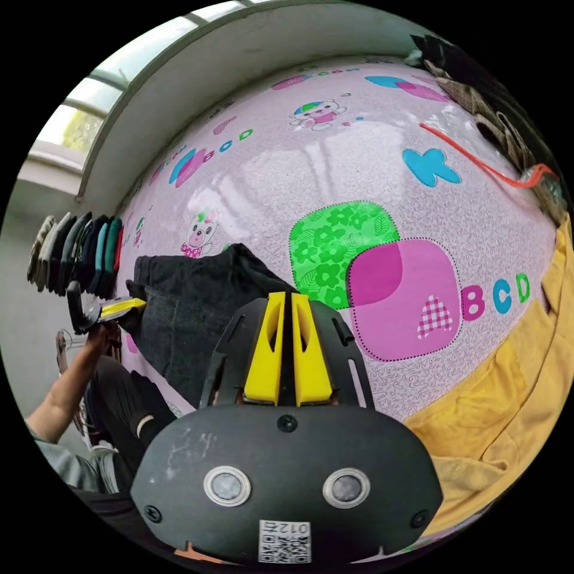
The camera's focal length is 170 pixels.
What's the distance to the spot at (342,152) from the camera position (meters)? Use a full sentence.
From the lens, the spot at (342,152) is about 0.257 m away.

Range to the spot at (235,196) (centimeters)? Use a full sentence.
From the viewpoint of this photo, the spot at (235,196) is 34.5 cm away.

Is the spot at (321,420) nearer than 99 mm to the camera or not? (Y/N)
Y

